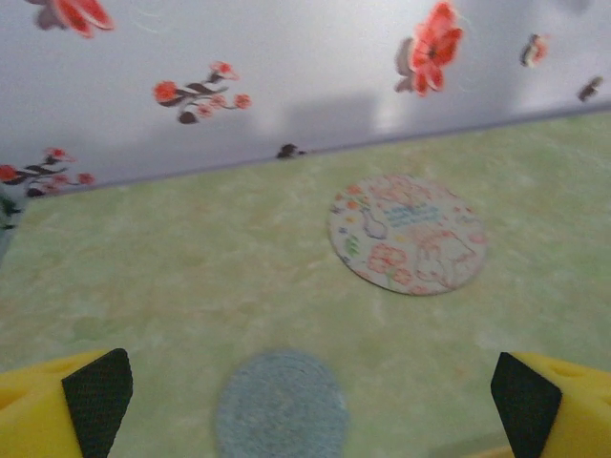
What distance is the spot at (324,288) from the camera at in inches? Just the number.

15.0

Camera-to-flowered back wall near (286,76) range in inches? Just the number.

18.6

Give me the difference in range between the spot at (9,218) and the spot at (76,389), the first being farther. Use inches. Just the number.

16.4

how far away is the spot at (314,63) from the camera in this shot
Use inches. Just the number.

18.4

From where this photo was taken, how far away is the spot at (85,306) in inches? Just the number.

14.8

How far off is the spot at (265,78) from whoever took this picture in inches? Just the number.

18.5

What's the range from the camera to the spot at (168,210) in inches? Just the number.

18.3

From the spot at (85,306), how far is the flowered back wall near (286,76) in inches? Just the number.

13.8

